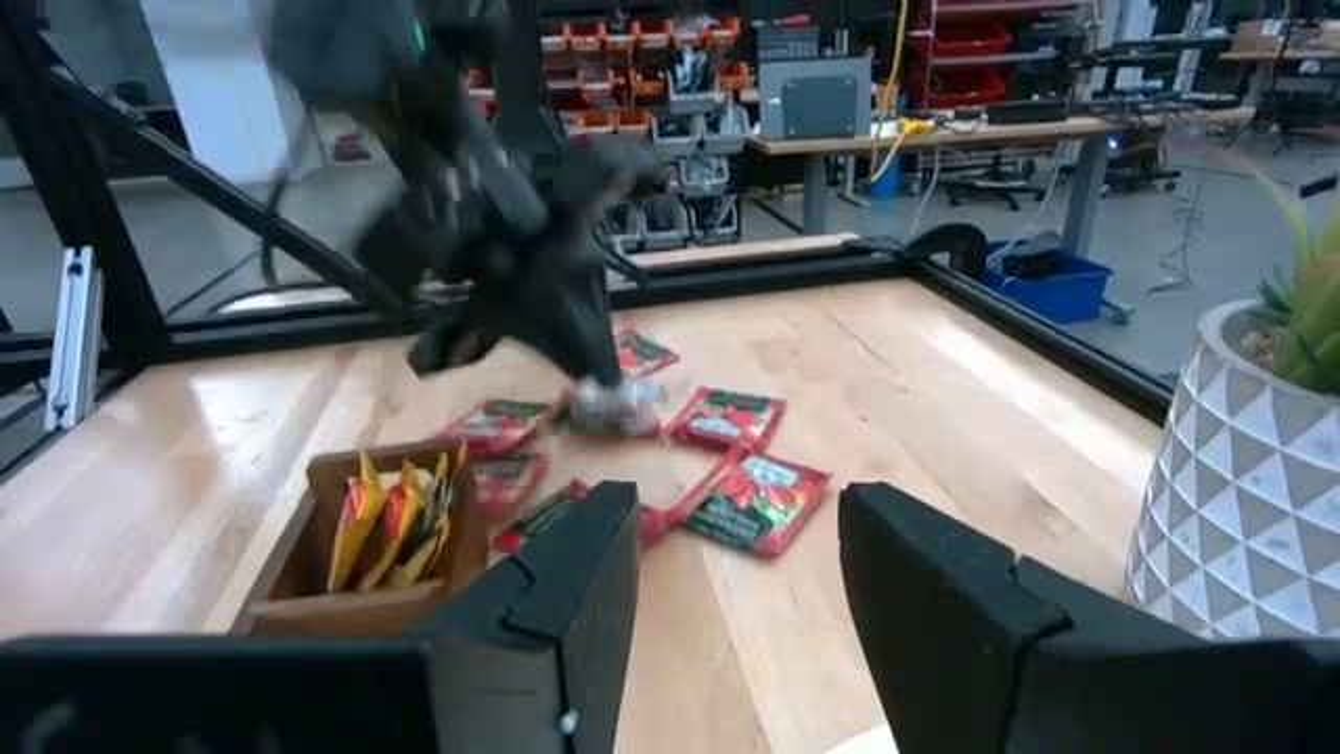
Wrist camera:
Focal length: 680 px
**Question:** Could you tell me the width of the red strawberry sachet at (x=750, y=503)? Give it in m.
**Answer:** ~0.063 metres.

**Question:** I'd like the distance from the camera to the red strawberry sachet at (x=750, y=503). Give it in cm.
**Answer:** ~36.3 centimetres.

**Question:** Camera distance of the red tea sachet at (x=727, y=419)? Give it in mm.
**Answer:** ~447 millimetres.

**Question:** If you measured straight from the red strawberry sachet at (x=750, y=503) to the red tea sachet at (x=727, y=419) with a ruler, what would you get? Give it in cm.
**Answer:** ~9.3 centimetres.

